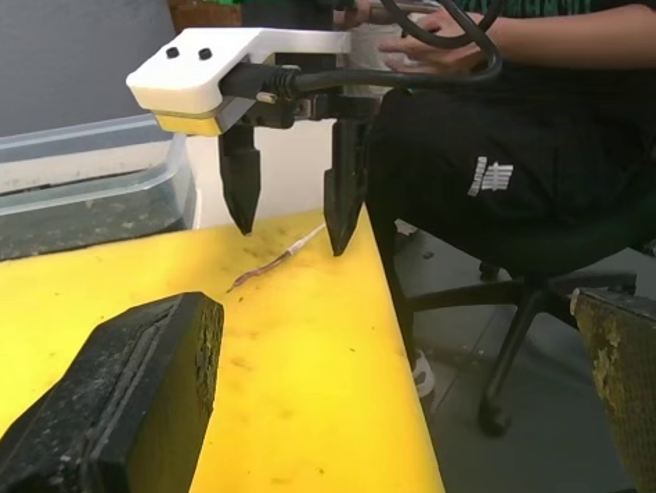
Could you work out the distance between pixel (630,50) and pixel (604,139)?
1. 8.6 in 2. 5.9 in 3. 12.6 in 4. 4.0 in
2.

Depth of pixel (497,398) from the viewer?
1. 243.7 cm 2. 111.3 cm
2.

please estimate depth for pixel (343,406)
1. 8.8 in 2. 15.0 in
1.

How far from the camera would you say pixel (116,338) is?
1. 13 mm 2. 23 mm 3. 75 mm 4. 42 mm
3.

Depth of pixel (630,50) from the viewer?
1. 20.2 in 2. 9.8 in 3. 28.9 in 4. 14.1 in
3.

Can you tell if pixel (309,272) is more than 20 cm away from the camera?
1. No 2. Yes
2.

